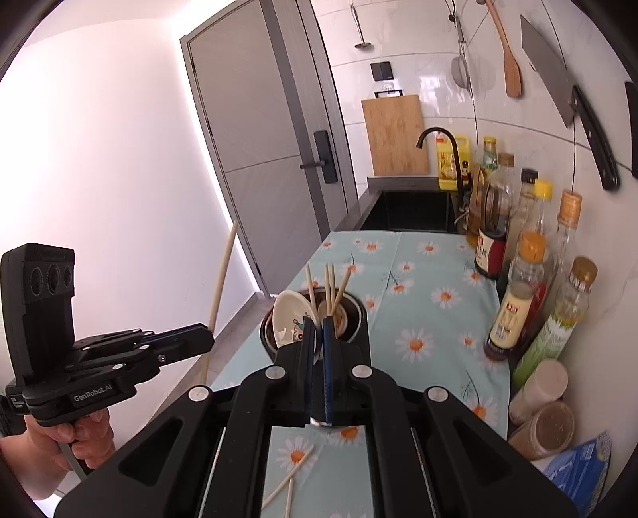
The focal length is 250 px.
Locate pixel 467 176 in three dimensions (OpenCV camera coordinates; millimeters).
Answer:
(616, -360, 814)

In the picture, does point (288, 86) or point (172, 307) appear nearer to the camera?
point (288, 86)

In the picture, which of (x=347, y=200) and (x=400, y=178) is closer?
(x=400, y=178)

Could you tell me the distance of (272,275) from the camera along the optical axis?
6.053 feet

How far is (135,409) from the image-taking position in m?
1.008

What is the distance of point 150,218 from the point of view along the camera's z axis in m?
1.162

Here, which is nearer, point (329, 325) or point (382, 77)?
point (329, 325)

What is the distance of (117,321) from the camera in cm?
100.1

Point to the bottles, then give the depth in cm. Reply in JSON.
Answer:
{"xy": [518, 279], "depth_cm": 22.8}

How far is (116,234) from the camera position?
975 mm

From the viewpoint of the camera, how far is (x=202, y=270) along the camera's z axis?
1.539 metres

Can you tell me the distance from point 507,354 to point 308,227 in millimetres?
1290

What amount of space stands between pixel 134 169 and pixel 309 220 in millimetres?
1088

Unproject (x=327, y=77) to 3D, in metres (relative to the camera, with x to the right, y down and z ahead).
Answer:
(0.050, -0.862, 0.885)

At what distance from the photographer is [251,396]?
6.6 centimetres

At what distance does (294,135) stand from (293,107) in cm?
15.7

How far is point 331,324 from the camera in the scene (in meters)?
0.116

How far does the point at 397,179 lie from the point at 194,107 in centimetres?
135.3
